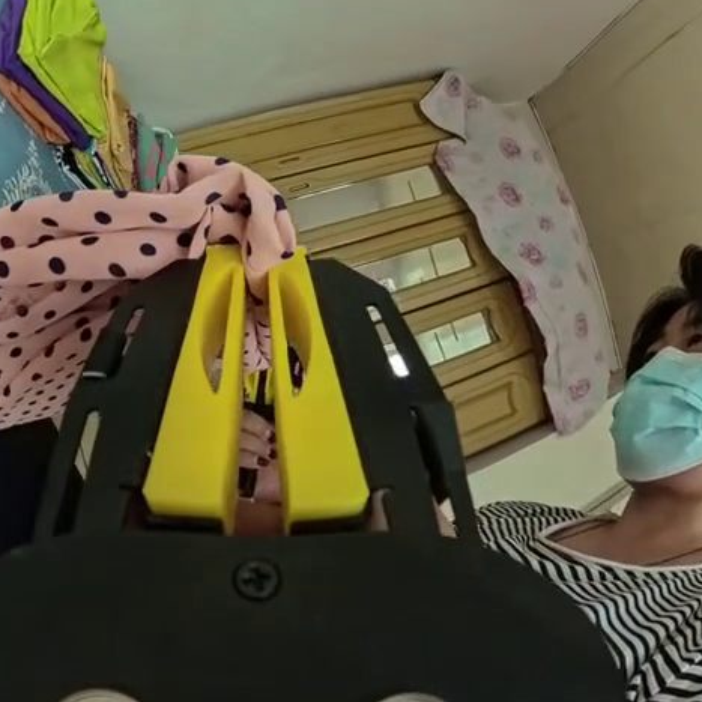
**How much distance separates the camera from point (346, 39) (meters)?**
1.46

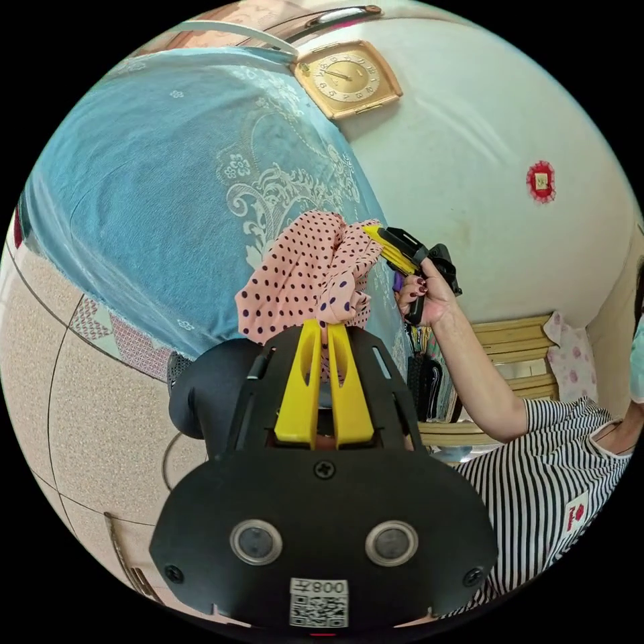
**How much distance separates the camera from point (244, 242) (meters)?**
0.21

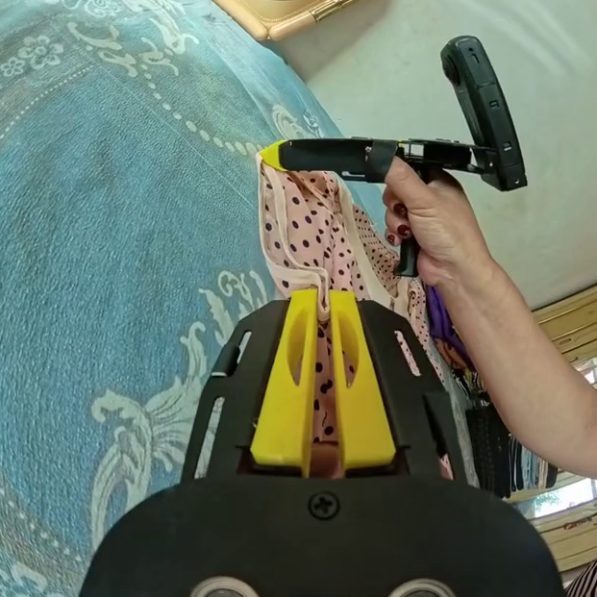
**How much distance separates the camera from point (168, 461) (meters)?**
0.10

